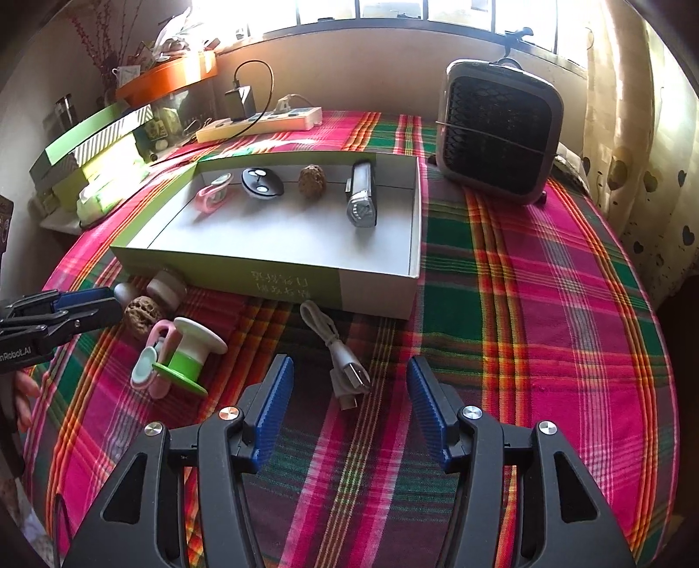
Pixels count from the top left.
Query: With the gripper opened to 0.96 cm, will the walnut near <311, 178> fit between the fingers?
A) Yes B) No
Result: B)
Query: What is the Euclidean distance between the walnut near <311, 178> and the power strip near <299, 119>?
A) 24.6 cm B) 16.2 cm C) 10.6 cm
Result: A)
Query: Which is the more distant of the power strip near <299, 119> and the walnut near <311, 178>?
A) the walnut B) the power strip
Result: B)
